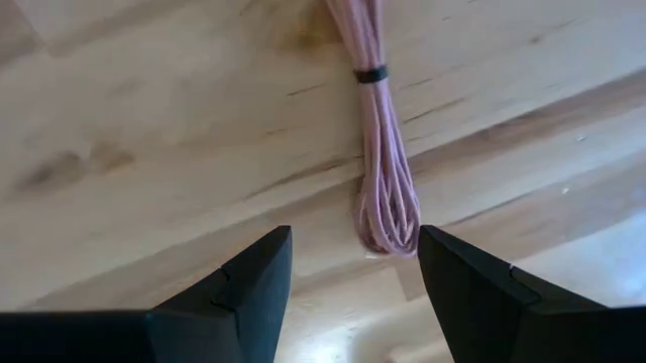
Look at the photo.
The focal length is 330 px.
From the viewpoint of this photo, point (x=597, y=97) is 158 millimeters away.
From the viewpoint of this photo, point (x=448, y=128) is 154 millimeters away.
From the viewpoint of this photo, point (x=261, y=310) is 72 millimeters away.
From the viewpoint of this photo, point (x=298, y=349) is 201 millimeters away.
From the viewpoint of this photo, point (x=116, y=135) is 134 millimeters away.
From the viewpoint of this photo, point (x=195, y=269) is 167 millimeters away.
